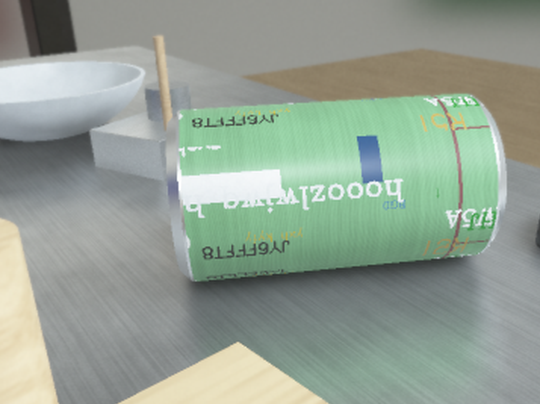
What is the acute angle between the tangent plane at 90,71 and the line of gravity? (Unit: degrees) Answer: 30
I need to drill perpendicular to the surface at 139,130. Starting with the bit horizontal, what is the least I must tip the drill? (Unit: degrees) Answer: 88
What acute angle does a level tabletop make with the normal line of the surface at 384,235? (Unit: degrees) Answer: 16
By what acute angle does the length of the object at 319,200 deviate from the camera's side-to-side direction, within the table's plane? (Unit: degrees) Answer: 5
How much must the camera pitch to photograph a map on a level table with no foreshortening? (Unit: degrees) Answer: 68
